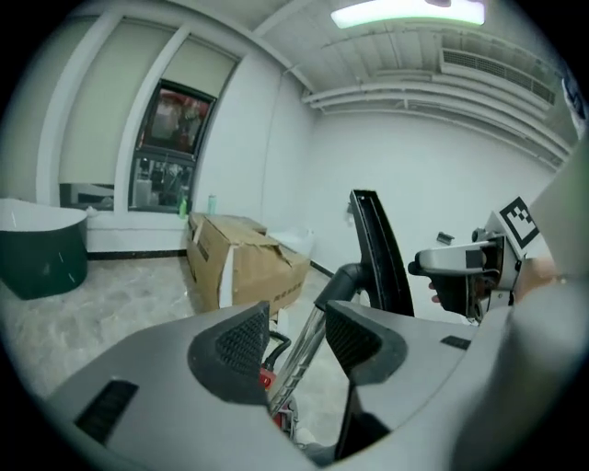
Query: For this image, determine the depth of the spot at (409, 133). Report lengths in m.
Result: 1.25
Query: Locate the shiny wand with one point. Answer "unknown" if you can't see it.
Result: (304, 354)
